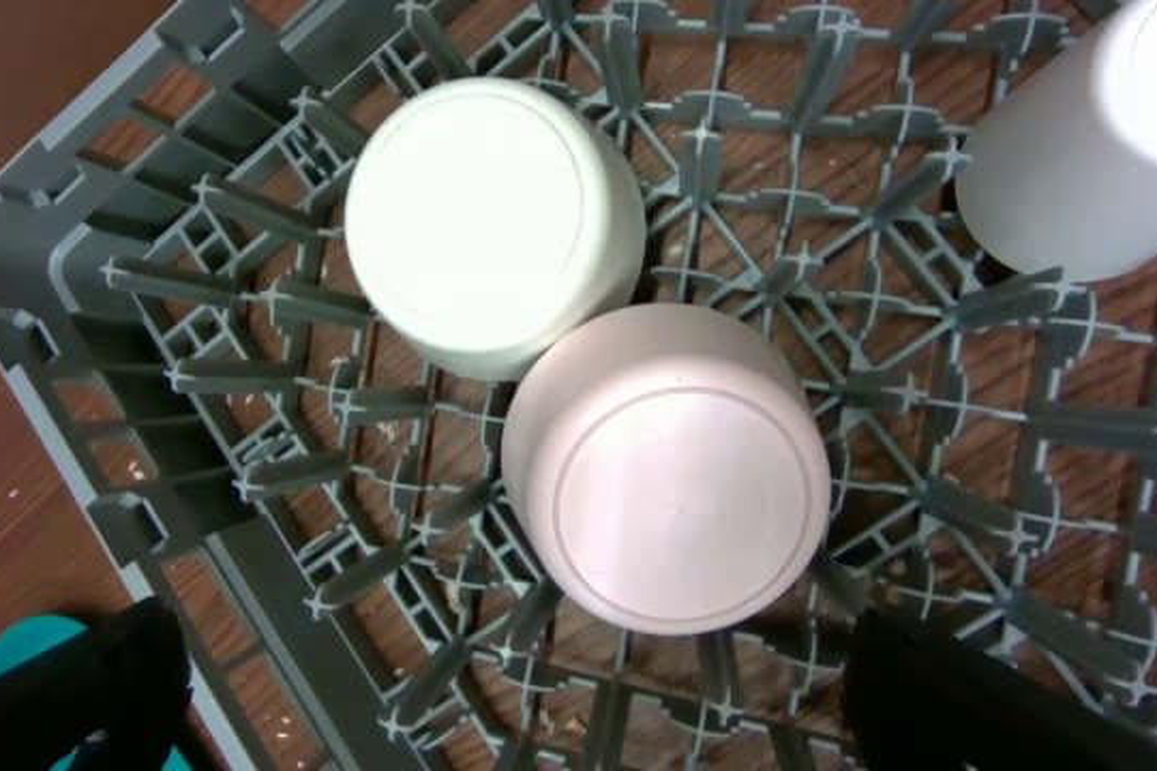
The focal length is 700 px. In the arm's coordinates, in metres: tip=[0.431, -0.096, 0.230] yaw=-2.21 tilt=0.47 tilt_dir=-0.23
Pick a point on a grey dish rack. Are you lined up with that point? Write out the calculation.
Grey dish rack: pixel (271, 491)
Spot straight below the gripper: (597, 493)
Error right in the image ≈ -0.136 m
Error up in the image ≈ -0.009 m
Image right, in the arm's axes = (cos(yaw), sin(yaw)) = (cos(-2.21), sin(-2.21)) = (-0.597, -0.803)
Image up, in the arm's axes = (-sin(yaw), cos(yaw)) = (0.803, -0.597)
Move = error right × image right + error up × image up = -0.136 × (-0.597, -0.803) + (-0.009) × (0.803, -0.597) = (0.074, 0.115) m
Goal = tip + move = (0.431, -0.096) + (0.074, 0.115) = (0.505, 0.019) m
Distance to move = √(0.074² + 0.115²) = 0.137 m
Lined up (within 0.02 m)? 0.137 ≥ 0.02, so no
